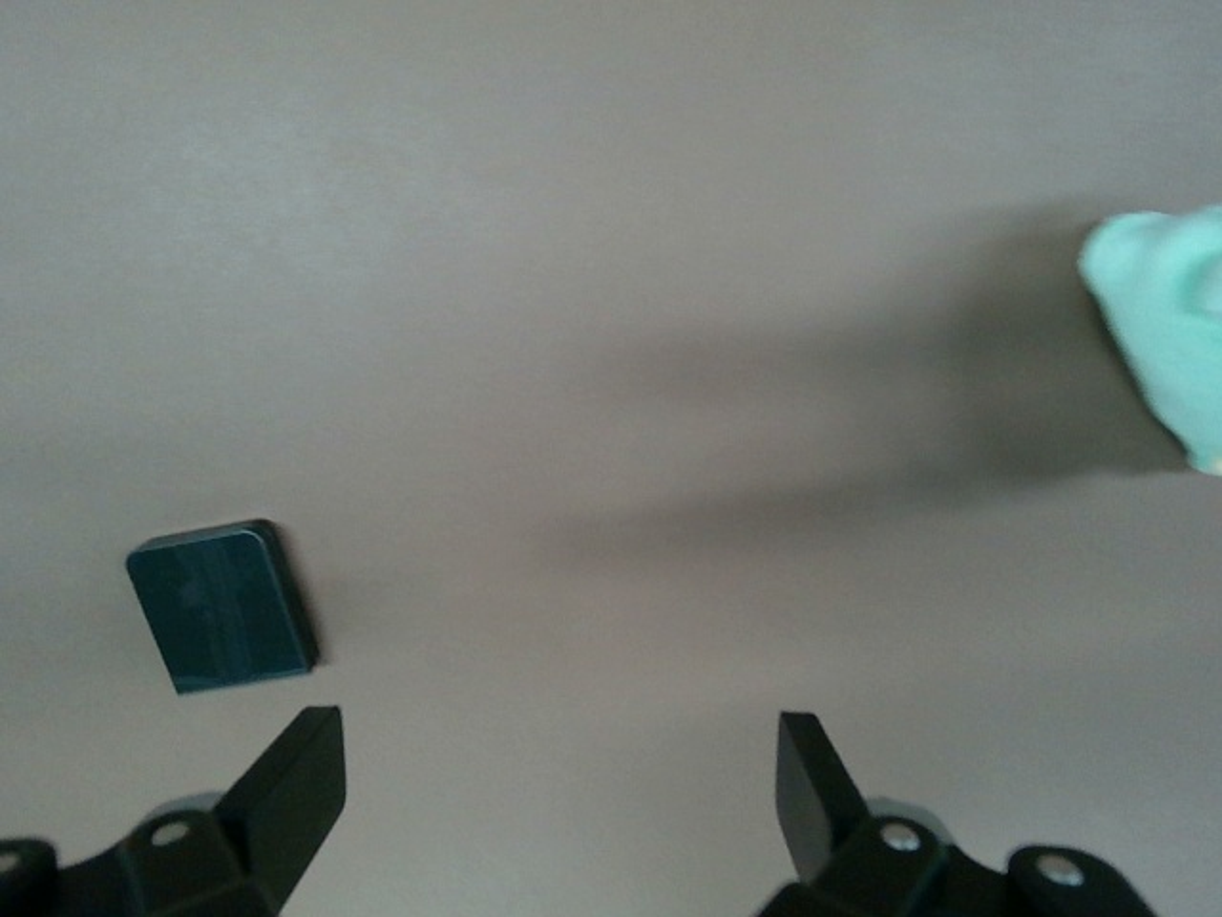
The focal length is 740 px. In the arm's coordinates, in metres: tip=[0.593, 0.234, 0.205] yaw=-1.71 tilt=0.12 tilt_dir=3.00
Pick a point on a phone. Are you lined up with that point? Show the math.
Phone: at (222, 604)
Going straight down, the gripper lands at: (589, 481)
Gap right in the picture ≈ -0.186 m
Gap up in the picture ≈ -0.058 m
Picture right, in the arm's axes = (cos(yaw), sin(yaw)) = (cos(-1.71), sin(-1.71)) = (-0.139, -0.990)
Picture up, in the arm's axes = (-sin(yaw), cos(yaw)) = (0.990, -0.139)
Move = gap right * picture right + gap up * picture up = -0.186 * (-0.139, -0.990) + (-0.058) * (0.990, -0.139) = (-0.032, 0.192) m
Target = tip + move = (0.593, 0.234) + (-0.032, 0.192) = (0.561, 0.426) m
Distance to move = sqrt((-0.032)^2 + 0.192^2) = 0.195 m
Lined up (within 0.02 m)? 0.195 >= 0.02, so no
